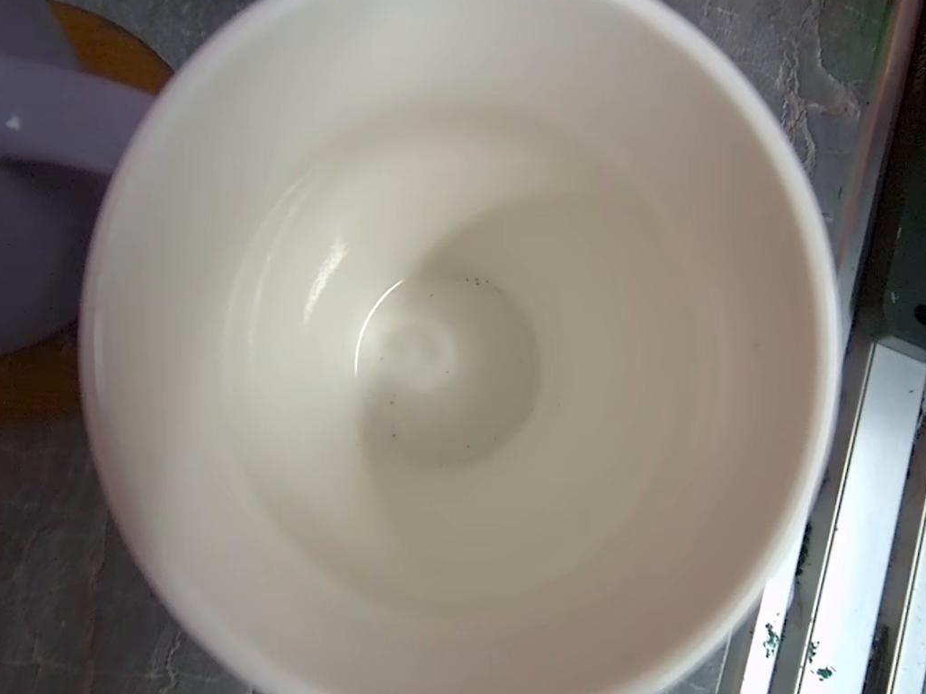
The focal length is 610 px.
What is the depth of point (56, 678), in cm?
15.8
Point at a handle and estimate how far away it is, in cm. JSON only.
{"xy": [64, 119], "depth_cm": 9.3}
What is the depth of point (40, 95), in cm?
9.2
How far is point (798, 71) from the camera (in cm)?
21.2
